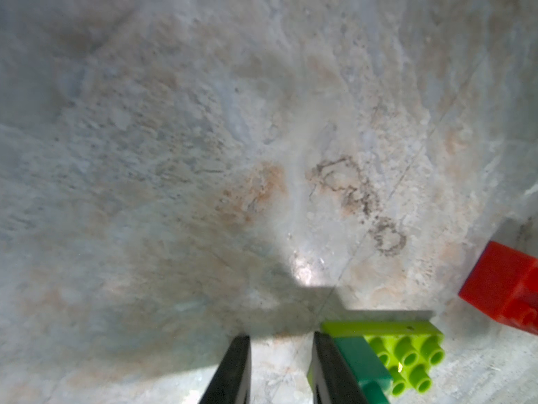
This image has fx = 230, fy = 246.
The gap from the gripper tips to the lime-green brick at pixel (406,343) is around 2.3 inches.
